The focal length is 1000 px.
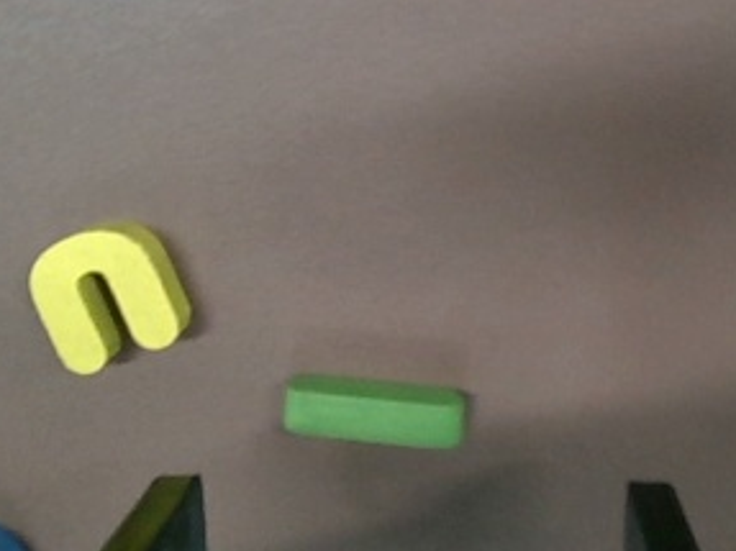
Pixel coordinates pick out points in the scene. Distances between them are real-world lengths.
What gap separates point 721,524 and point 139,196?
123 mm

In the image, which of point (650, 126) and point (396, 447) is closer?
point (650, 126)

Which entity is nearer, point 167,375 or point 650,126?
point 650,126

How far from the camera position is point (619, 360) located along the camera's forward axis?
17.9 centimetres

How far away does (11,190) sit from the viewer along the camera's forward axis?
188 mm

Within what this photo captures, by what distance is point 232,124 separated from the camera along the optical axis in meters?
0.18

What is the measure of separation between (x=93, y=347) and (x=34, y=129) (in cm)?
4.0

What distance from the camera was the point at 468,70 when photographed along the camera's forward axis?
0.17 meters

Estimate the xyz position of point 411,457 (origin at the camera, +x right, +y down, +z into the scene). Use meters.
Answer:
(0.009, 0.034, 0.191)

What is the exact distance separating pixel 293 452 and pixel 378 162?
58 millimetres

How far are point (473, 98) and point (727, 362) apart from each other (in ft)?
0.22

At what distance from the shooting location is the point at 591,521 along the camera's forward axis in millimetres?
189

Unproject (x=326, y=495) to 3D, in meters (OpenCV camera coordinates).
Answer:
(-0.007, 0.041, 0.196)

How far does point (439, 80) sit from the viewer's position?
6.70 inches

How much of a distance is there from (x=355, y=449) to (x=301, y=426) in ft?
0.04

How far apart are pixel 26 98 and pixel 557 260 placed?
99mm

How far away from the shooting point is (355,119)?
0.17m

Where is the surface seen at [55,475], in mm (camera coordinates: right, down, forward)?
(-59, 38, 203)

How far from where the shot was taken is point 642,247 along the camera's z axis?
0.17m

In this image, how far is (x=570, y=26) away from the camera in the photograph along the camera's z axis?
0.538 feet
